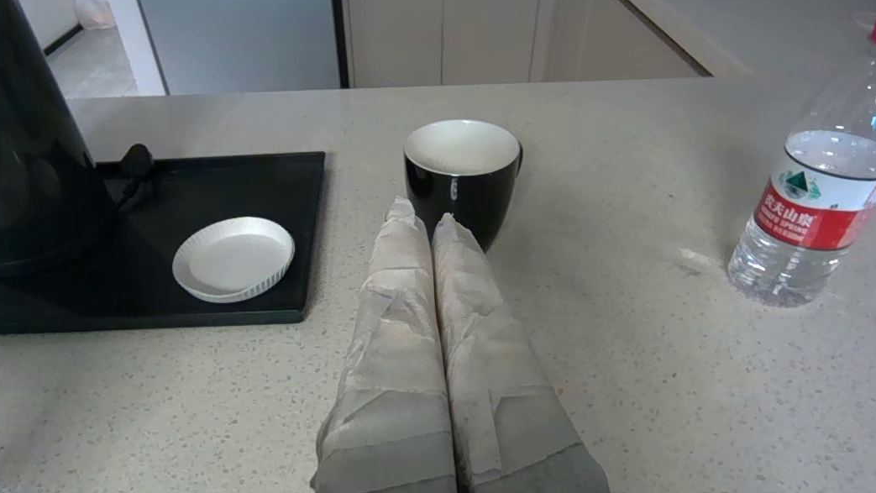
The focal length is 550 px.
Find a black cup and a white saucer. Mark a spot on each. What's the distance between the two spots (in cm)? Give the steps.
Black cup: pixel (460, 151), depth: about 44.4 cm
White saucer: pixel (233, 260), depth: about 46.8 cm
Gap across the image: about 21.1 cm
Depth gap = 46.8 - 44.4 = 2.4 cm
Distance = sqrt(gap across the image^2 + depth gap^2) = sqrt(21.1^2 + 2.4^2) = 21.2 cm
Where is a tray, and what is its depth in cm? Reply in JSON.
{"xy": [113, 290], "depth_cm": 44.3}
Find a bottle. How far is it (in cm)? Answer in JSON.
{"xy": [852, 134], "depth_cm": 32.5}
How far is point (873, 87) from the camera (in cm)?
31.2
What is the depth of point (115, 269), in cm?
46.4
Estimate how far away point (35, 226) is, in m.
0.454
